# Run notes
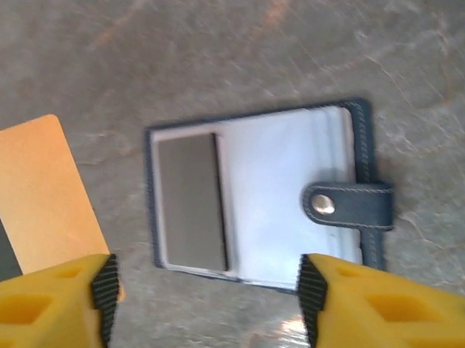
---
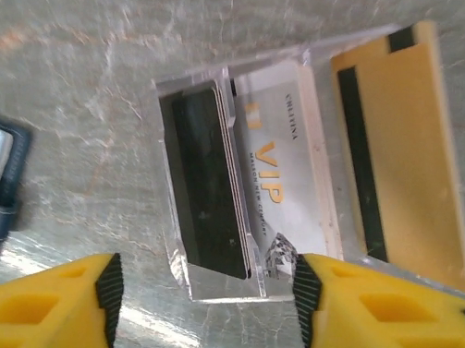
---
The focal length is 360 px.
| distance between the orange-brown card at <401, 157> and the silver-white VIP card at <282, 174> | 4.6 cm. |
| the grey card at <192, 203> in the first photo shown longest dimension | 8.4 cm. |
